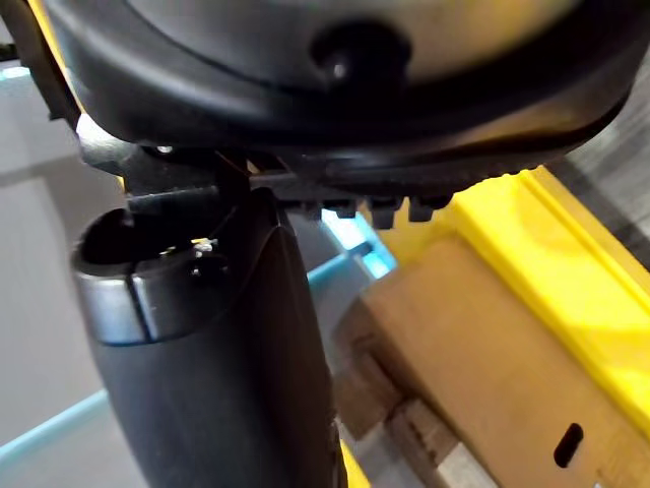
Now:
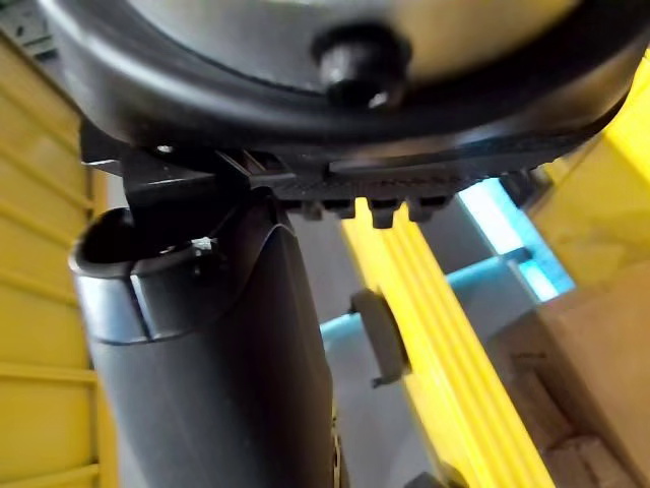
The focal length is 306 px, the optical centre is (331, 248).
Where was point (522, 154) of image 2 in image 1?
on the gripper
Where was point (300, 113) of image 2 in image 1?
moved
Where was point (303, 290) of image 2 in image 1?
on the gripper
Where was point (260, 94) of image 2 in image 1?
moved
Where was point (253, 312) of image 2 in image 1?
on the gripper
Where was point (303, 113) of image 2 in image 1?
moved
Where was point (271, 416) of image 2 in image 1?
on the gripper
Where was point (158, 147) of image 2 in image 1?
on the gripper
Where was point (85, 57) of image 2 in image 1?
on the gripper
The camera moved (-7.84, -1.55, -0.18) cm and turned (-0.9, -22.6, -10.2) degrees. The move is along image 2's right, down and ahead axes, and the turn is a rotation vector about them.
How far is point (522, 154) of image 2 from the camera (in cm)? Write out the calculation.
Match in image 1: it moves with the camera, so can't triangulate
Estimated depth ≈ 6.2 cm
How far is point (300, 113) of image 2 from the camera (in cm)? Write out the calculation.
Match in image 1: it moved, so can't triangulate
Estimated depth ≈ 5.2 cm
